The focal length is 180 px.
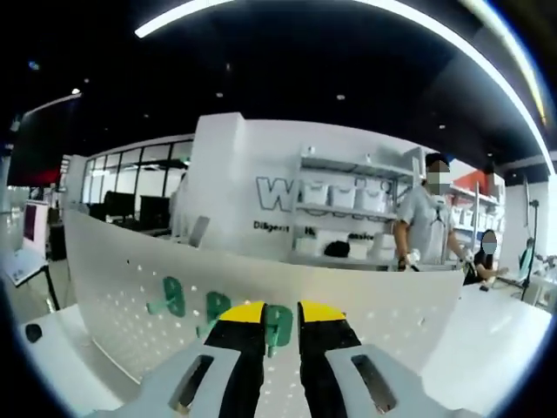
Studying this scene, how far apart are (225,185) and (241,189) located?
0.286 metres

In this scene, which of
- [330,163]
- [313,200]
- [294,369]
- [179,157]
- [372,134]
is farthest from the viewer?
[179,157]

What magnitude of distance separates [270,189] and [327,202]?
94.0cm

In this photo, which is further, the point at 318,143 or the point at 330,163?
the point at 318,143

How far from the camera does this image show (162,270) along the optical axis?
0.146 metres

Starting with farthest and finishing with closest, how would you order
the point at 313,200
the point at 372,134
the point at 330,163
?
the point at 372,134, the point at 330,163, the point at 313,200

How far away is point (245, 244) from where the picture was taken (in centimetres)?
267.7

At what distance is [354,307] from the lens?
0.127 metres

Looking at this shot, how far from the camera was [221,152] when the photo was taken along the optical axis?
2460mm

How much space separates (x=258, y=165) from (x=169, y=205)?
5.299 ft

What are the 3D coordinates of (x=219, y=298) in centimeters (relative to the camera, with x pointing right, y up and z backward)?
(-5.3, -7.0, -13.9)

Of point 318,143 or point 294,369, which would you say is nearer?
point 294,369

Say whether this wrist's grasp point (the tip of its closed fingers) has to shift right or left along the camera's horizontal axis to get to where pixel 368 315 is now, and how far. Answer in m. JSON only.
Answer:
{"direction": "right", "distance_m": 0.061}

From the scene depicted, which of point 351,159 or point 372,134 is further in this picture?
point 372,134

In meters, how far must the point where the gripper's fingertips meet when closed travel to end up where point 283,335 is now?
0.048

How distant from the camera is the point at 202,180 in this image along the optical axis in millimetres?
2482

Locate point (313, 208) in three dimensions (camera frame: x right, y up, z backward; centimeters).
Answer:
(34.2, 7.6, -197.0)

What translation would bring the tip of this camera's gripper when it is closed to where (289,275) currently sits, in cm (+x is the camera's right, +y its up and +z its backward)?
(-0.6, 1.1, -0.5)

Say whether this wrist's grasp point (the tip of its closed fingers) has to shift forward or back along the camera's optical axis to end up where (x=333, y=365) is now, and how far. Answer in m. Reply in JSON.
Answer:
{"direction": "back", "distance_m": 0.081}

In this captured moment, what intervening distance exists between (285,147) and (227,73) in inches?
53.82

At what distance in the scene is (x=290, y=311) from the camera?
0.436ft

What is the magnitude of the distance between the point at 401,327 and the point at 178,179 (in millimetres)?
3949

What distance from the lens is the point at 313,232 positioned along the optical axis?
2567mm

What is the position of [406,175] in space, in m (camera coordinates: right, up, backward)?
(1.662, 0.539, -2.030)

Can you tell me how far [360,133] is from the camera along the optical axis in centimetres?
246.0

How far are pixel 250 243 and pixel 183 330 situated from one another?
8.425 feet

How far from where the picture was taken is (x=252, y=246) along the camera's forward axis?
2665 mm
